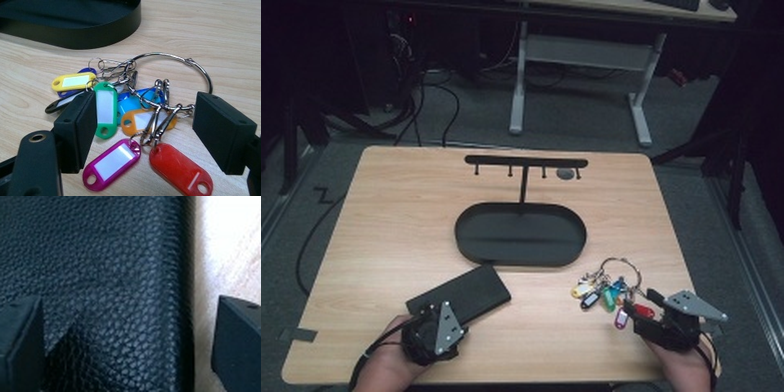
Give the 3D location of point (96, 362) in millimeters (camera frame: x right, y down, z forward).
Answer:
(-9, 18, 92)

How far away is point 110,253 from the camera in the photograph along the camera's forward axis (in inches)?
4.19

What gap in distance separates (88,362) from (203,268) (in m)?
0.057

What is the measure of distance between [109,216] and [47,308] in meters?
0.037

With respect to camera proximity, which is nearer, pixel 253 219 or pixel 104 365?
pixel 104 365

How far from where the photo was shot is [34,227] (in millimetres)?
128

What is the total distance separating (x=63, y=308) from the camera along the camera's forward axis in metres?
0.102

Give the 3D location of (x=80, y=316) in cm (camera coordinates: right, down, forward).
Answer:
(-1.5, 0.7, 10.0)

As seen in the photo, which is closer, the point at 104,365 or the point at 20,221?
the point at 104,365

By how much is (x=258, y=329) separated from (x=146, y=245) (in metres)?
0.041

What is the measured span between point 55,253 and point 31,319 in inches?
1.53

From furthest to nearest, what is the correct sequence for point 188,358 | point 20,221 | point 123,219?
point 20,221 → point 123,219 → point 188,358

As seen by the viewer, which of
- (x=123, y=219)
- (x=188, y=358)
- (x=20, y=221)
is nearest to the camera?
(x=188, y=358)

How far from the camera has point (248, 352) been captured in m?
0.080

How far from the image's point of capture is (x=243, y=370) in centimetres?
8.2

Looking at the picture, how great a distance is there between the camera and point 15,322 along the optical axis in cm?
7.9

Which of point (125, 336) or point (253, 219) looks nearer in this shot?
point (125, 336)

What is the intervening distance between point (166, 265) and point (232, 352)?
0.097 feet

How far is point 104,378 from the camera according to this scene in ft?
0.295

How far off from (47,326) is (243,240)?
0.074 meters

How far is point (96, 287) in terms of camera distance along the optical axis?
10.2 cm

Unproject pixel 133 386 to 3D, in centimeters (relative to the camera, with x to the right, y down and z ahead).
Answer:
(0.1, 2.3, 8.7)

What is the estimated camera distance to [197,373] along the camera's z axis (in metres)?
0.106
